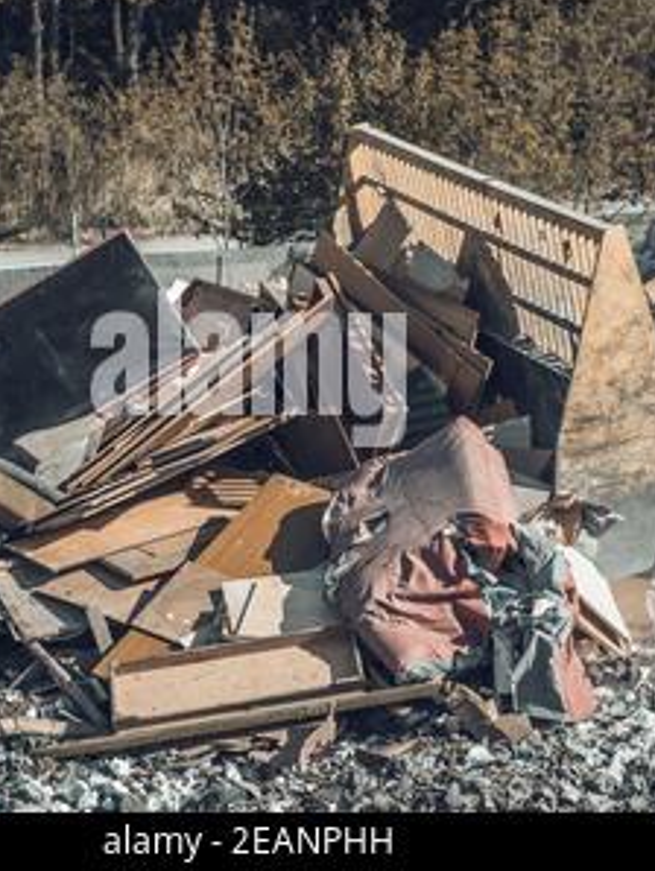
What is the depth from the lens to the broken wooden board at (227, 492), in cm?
803.9
